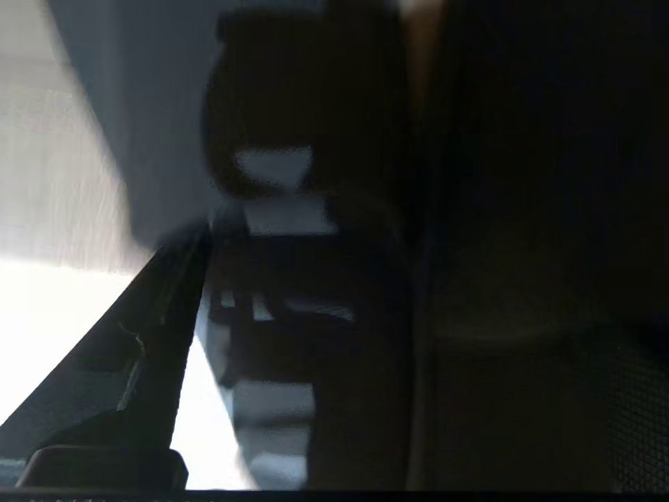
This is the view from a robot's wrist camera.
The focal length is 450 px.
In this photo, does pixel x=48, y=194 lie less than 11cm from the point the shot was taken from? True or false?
false
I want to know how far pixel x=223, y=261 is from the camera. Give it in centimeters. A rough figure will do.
Roughly 14cm from the viewpoint.
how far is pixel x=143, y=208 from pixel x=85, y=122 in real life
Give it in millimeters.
roughly 38mm
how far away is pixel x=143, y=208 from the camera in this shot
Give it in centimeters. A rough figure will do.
Estimated at 14cm.
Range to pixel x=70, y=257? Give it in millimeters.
Its depth is about 158mm.
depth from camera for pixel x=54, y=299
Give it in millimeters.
I'd say 162mm.
